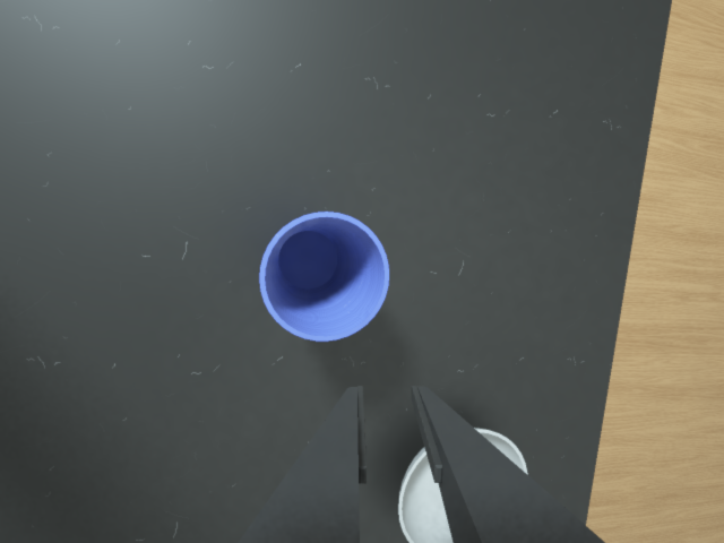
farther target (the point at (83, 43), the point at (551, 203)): the point at (551, 203)
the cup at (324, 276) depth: 343 mm
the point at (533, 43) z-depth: 364 mm
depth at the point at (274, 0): 309 mm
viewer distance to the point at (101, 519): 330 mm
